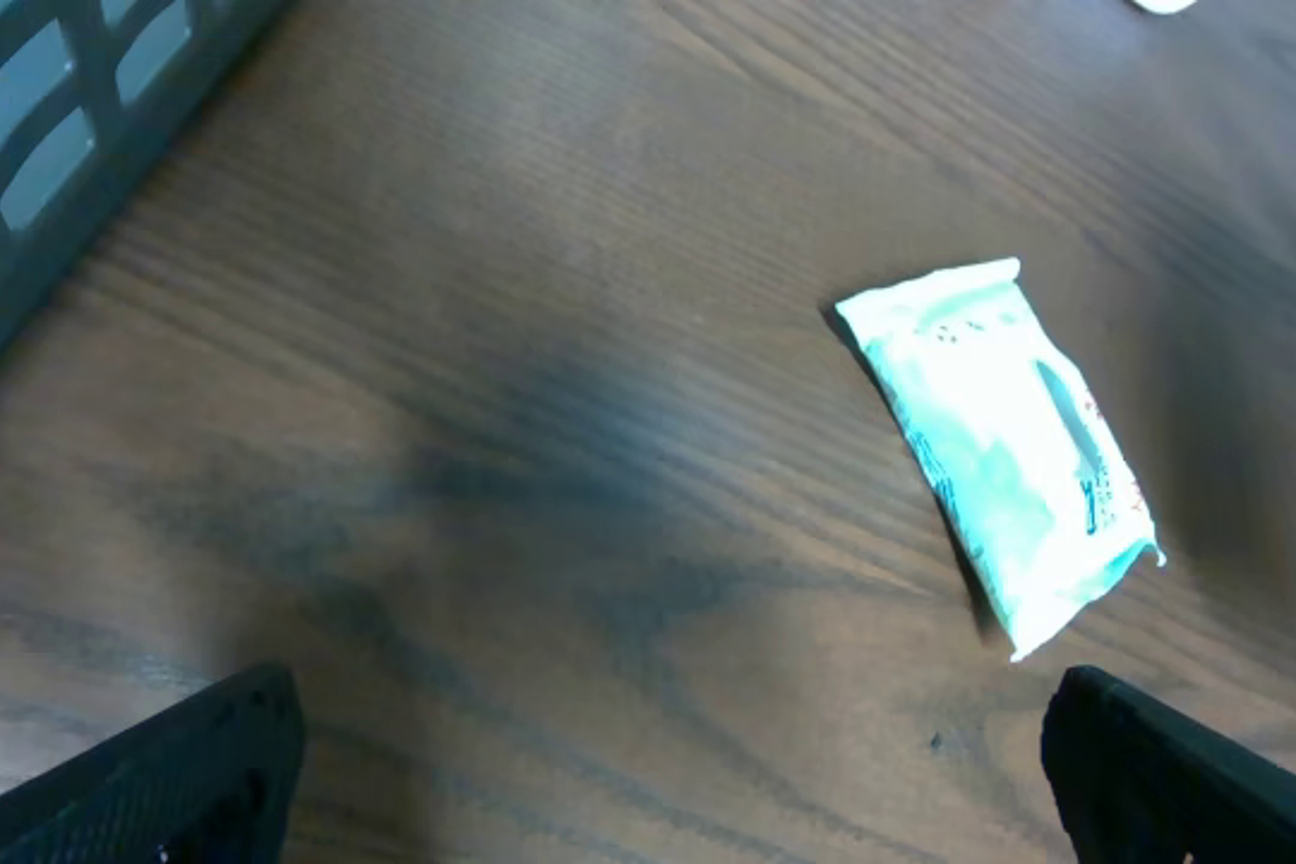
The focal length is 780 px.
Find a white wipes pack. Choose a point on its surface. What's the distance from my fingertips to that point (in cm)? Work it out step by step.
Where the fingertips would meet: pixel (659, 709), depth ≈ 9.5 cm
White wipes pack: pixel (1002, 421), depth ≈ 24.5 cm
Forward = object depth - fingertip depth = 24.5 - 9.5 = 15.0 cm
Right of the fingertips ≈ 10.6 cm
Down from the fingertips ≈ -3.8 cm
Distance = sqrt(forward^2 + right^2 + down^2) = sqrt(15.0^2 + 10.6^2 + (-3.8)^2) = 18.8 cm
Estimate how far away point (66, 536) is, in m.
0.161
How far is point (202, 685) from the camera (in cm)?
16.2
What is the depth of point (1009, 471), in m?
0.240
